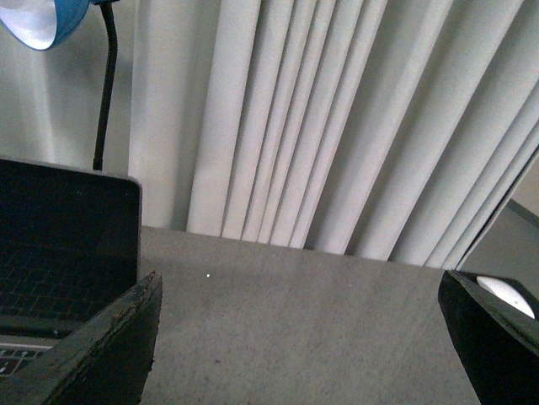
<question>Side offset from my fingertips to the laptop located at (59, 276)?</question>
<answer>Left: 21.4cm</answer>
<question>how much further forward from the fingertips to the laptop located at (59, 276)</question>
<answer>17.0cm</answer>
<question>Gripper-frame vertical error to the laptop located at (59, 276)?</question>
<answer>Down: 15.1cm</answer>
